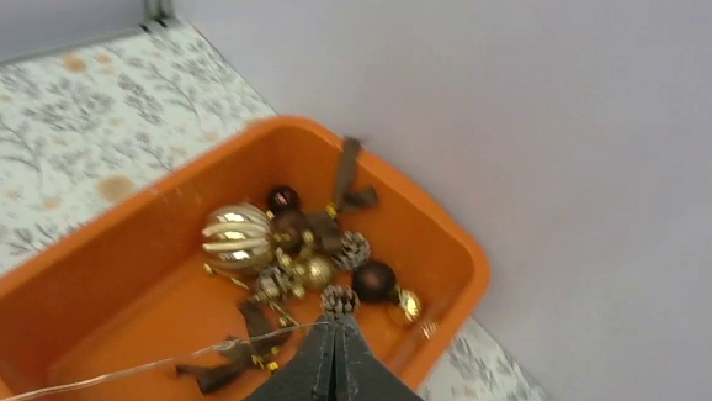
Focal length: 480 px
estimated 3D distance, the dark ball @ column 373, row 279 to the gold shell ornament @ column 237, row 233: 14.5 cm
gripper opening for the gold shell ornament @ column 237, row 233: 6.5 cm
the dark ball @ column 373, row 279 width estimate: 4.5 cm
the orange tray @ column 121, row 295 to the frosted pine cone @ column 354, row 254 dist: 23.1 cm
